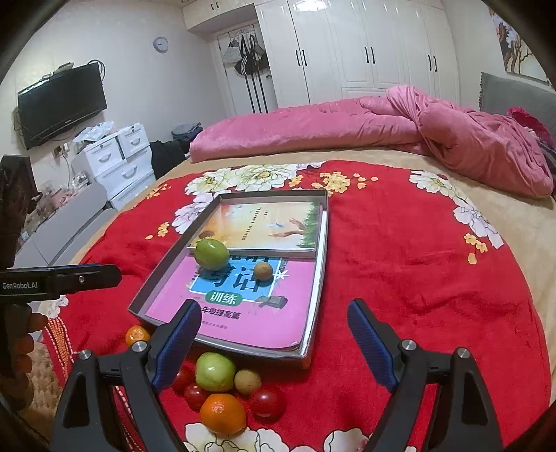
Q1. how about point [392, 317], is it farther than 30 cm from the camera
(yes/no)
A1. no

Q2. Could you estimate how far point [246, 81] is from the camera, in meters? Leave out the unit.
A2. 2.574

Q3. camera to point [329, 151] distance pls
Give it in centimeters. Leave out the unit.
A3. 64.9

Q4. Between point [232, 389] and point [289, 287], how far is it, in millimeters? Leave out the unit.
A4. 136

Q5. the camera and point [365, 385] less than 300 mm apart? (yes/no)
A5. yes

